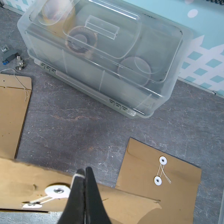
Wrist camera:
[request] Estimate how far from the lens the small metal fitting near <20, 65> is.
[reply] about 43.5 cm
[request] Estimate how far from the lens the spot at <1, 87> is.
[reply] about 41.2 cm
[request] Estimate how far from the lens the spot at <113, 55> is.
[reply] about 29.6 cm
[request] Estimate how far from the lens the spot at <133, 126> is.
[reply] about 48.6 cm
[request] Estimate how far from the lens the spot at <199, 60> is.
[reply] about 50.0 cm
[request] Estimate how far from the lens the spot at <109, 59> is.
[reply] about 29.1 cm
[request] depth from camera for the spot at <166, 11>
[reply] about 39.2 cm
